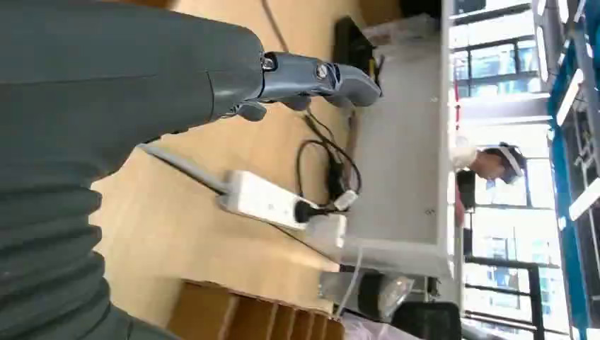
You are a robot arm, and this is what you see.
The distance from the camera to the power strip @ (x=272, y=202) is 37.7 cm.
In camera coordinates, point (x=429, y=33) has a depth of 73.5 cm.
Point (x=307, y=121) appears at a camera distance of 50.3 cm.
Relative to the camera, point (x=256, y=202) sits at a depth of 35.1 cm.
